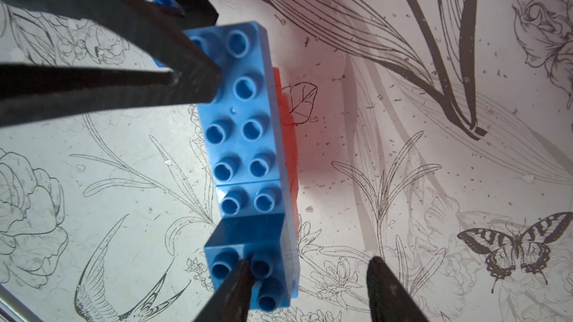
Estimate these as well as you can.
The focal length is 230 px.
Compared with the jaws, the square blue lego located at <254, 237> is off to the left.
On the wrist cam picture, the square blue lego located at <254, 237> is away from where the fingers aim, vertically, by 0.01m up.
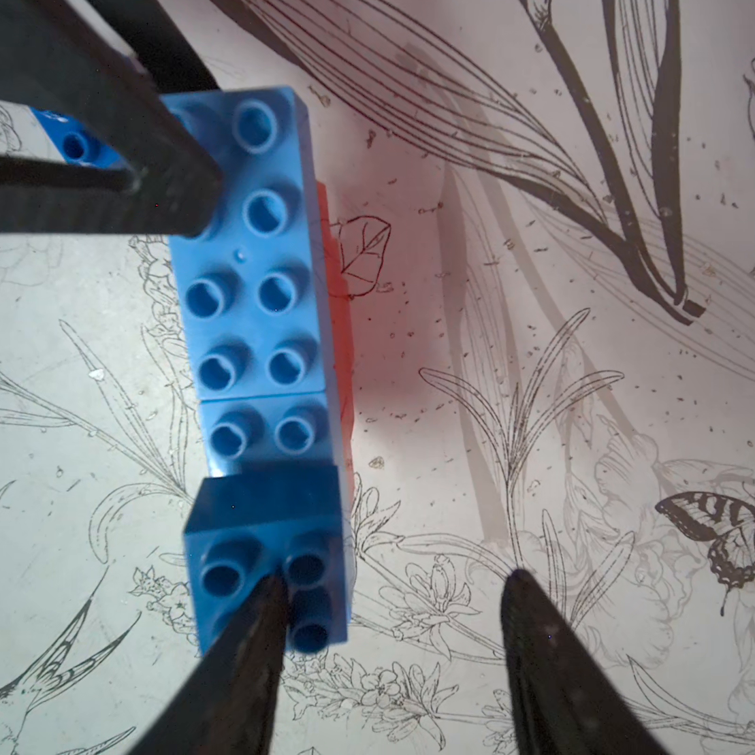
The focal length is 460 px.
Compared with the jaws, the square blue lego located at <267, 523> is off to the left.
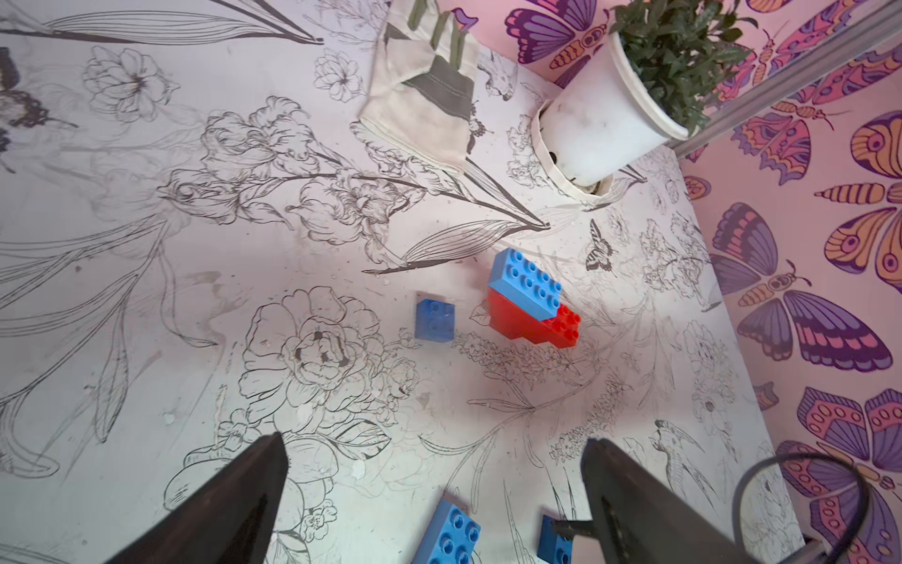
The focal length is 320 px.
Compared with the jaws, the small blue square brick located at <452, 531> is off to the right.
